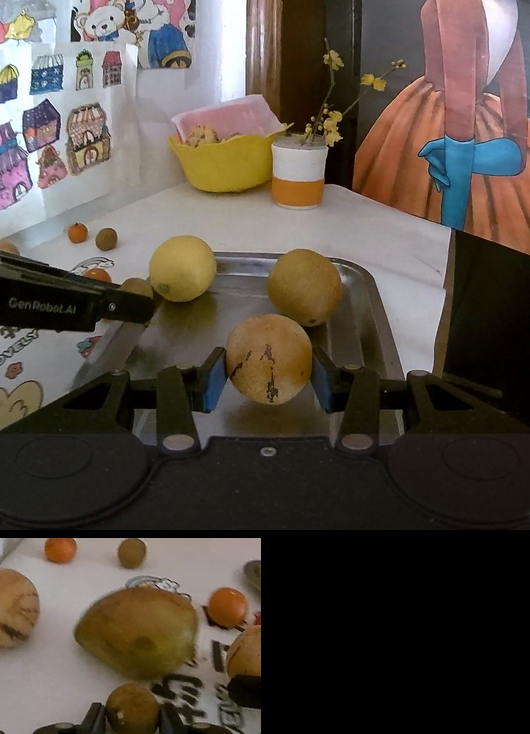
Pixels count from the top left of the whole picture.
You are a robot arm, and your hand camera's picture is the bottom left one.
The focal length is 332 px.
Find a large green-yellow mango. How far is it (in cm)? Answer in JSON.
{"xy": [138, 632], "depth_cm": 17.0}
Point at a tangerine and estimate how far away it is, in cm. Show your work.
Position in the image: (61, 548)
Endpoints: (43, 548), (77, 548)
Size in the image = 77 - 43 = 34 px
Physical size ≈ 3.0 cm
Distance = focal length * physical size / size in the image = 332 * 3.0 / 34 = 29.3 cm
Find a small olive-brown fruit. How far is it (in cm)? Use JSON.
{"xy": [132, 553], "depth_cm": 29.1}
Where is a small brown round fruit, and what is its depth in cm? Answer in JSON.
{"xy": [132, 709], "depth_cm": 15.2}
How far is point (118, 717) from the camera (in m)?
0.152
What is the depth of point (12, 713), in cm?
16.5
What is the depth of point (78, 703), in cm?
17.9
